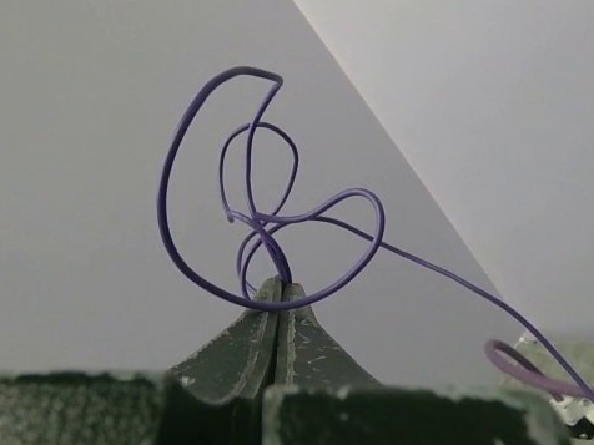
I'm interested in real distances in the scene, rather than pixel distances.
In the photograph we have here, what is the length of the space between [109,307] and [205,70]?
1.201ft

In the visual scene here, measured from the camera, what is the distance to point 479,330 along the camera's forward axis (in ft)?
2.961

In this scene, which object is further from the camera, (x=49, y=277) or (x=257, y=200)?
(x=257, y=200)

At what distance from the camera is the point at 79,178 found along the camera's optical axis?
60.6 centimetres

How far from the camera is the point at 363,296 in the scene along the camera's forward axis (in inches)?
31.47

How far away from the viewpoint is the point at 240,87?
750 millimetres

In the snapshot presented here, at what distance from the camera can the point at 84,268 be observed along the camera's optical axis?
1.935ft

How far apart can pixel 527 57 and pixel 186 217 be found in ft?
1.684

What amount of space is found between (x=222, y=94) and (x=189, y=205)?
18.2 cm

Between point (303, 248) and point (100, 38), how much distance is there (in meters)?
0.409

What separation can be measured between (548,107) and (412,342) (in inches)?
16.69

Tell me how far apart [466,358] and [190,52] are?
27.35 inches

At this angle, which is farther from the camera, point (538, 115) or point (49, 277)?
point (538, 115)

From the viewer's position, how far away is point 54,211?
1.917 feet

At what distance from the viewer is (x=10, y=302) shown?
549 millimetres

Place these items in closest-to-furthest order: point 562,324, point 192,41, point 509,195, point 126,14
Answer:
point 126,14
point 192,41
point 509,195
point 562,324

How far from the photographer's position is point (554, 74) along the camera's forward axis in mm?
650

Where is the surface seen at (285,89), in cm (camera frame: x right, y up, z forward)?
(-1.9, 21.6, 79.9)

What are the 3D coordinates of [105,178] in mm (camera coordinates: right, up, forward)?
(-242, 55, 622)

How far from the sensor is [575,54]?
619 millimetres

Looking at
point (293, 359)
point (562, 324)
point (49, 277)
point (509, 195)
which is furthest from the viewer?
point (562, 324)

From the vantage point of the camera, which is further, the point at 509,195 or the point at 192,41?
the point at 509,195

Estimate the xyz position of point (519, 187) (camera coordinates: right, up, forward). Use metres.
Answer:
(0.362, 0.057, 0.786)
